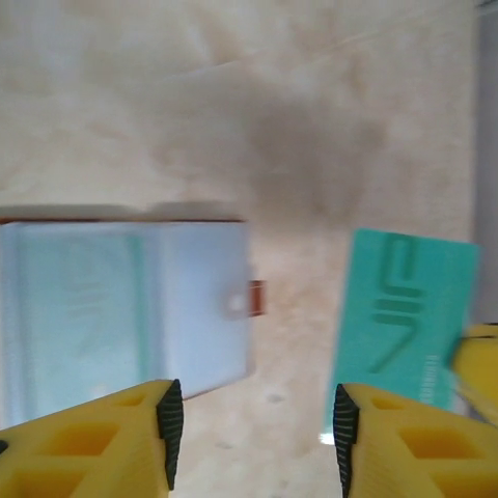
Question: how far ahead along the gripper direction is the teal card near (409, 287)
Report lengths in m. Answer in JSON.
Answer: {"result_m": 0.068}

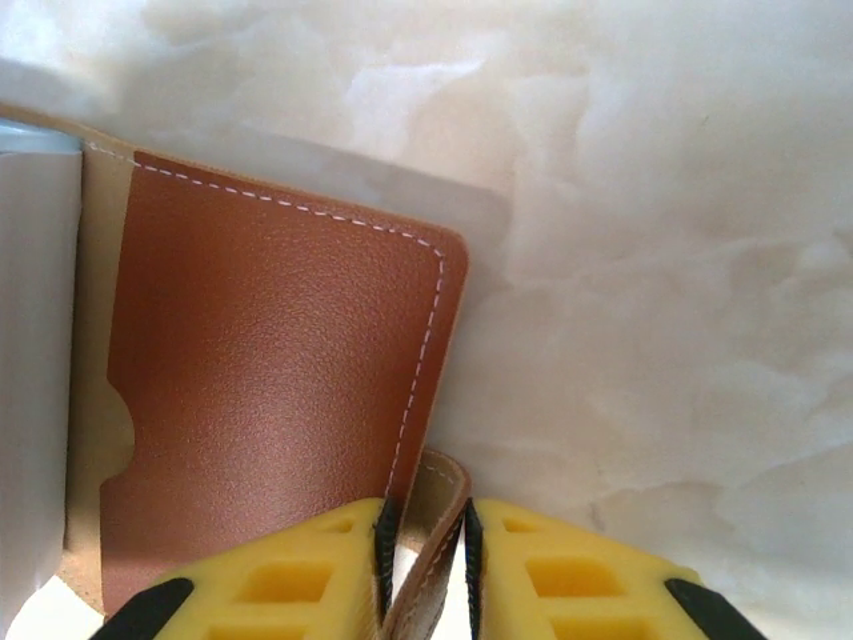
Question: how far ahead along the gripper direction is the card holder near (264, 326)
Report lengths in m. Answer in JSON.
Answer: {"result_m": 0.020}

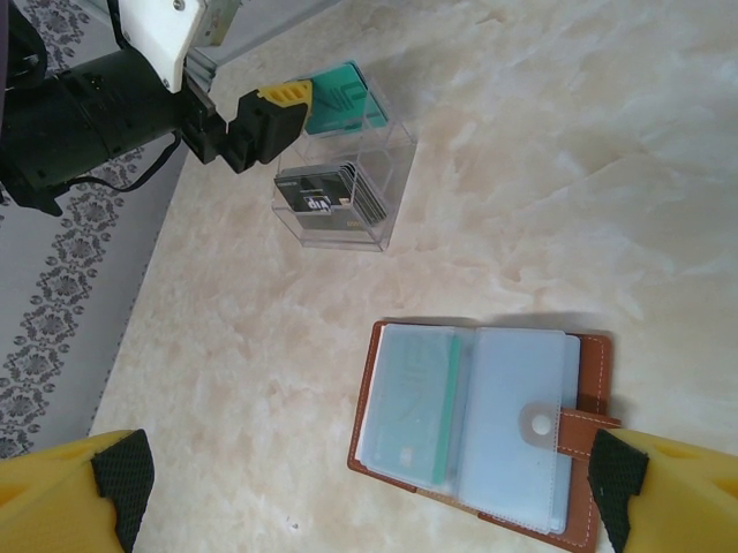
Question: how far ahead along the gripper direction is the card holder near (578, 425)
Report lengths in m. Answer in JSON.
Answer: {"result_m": 0.092}

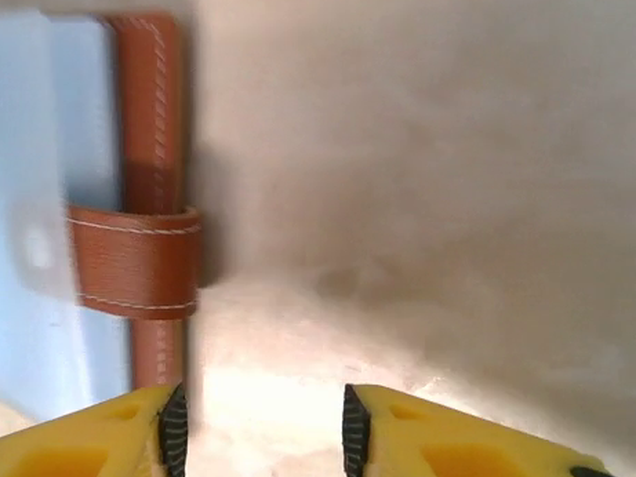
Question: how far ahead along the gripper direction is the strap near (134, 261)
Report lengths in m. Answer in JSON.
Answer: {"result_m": 0.025}

